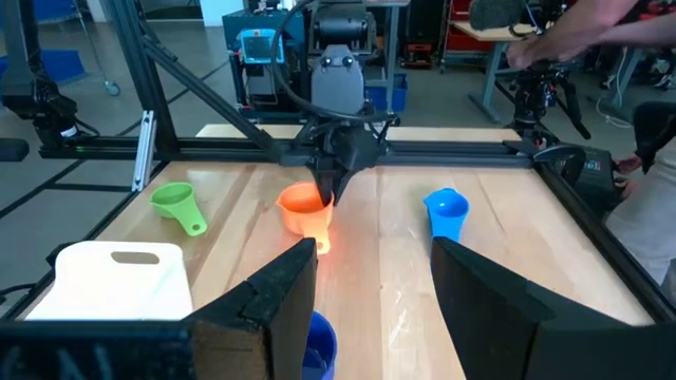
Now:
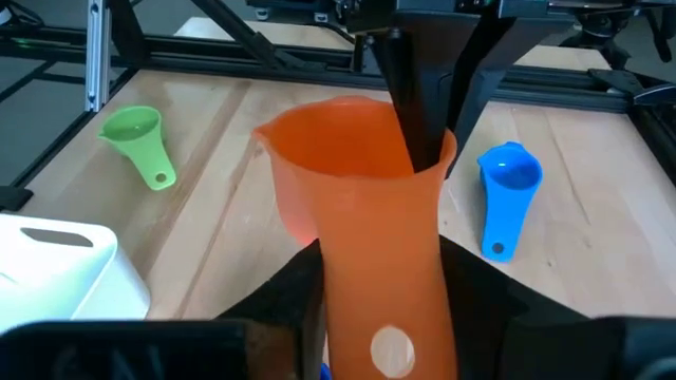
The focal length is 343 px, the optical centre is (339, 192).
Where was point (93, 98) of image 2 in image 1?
[138, 181]
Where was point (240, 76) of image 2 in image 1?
[249, 161]
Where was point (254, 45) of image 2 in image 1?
[260, 139]
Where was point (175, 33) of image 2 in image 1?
[196, 135]
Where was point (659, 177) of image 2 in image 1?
[556, 207]
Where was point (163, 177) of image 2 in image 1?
[197, 227]
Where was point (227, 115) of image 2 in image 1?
[240, 187]
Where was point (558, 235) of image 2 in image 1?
[486, 247]
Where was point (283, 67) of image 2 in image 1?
[282, 153]
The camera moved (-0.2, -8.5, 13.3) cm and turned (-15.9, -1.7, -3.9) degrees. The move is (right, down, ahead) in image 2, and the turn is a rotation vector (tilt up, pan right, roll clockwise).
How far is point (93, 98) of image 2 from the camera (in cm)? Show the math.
In image 1: (138, 181)
Lens distortion: small
Corrected for the turn = (138, 181) rotated by (15.9, 1.7, 3.9) degrees = (146, 69)
Parallax in x = 146 - 93 = 53 px
Pixels from centre = 146 - 339 = -193 px
Depth = (focal length * move right - pixels from centre * move ahead) / parallax = (343 * (-0.2) - (-193) * 13.3) / 53 = (-68.6 - (-2566.9)) / 53 = 2498.3 / 53 = 47.1 cm
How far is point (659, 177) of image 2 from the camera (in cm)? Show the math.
In image 1: (556, 207)
Lens distortion: small
Corrected for the turn = (556, 207) rotated by (15.9, 1.7, 3.9) degrees = (577, 126)
Parallax in x = 577 - 659 = -82 px
Pixels from centre = 577 - 339 = 238 px
Depth = (focal length * move right - pixels from centre * move ahead) / parallax = (343 * (-0.2) - 238 * 13.3) / (-82) = (-68.6 - 3165.4) / (-82) = -3234 / (-82) = 39.4 cm
